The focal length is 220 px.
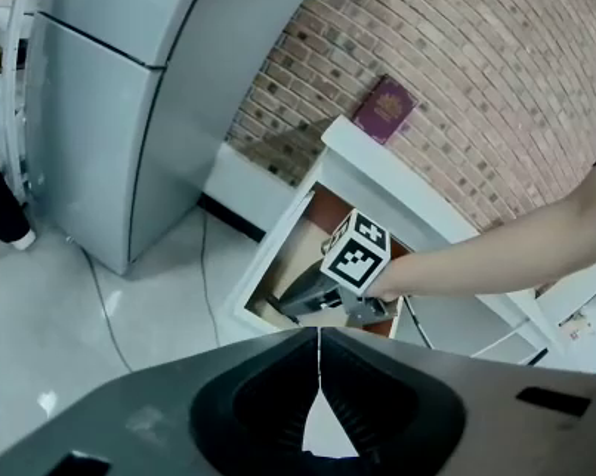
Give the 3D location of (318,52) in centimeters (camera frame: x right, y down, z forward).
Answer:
(6.8, -69.2, 67.6)

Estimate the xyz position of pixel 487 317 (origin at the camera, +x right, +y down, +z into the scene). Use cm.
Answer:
(69.6, 31.1, 65.7)

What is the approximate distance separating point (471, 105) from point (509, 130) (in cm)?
22.8

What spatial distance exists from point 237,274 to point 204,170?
470mm

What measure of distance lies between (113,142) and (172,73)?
189 mm

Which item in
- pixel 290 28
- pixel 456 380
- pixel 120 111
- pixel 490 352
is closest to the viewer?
pixel 456 380

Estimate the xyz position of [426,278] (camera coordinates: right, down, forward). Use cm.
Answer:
(16.2, 5.4, 25.8)

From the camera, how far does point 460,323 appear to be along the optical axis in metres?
0.757

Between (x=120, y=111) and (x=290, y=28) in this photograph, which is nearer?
(x=120, y=111)

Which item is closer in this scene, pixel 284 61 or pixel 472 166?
pixel 284 61

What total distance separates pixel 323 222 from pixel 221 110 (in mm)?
523

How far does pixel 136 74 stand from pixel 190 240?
733 mm

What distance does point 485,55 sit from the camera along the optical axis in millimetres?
527

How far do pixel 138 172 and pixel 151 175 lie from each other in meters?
0.072

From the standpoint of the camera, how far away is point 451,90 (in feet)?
2.122

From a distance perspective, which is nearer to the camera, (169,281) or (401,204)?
(401,204)

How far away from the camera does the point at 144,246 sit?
731mm

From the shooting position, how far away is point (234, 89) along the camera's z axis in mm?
645

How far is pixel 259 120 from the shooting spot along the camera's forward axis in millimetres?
866

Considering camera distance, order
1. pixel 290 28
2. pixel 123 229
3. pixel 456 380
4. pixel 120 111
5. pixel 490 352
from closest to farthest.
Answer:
pixel 456 380, pixel 120 111, pixel 123 229, pixel 290 28, pixel 490 352

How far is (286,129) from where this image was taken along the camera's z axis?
87.0 centimetres

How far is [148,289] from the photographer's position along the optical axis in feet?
2.327

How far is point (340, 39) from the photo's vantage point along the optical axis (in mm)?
633
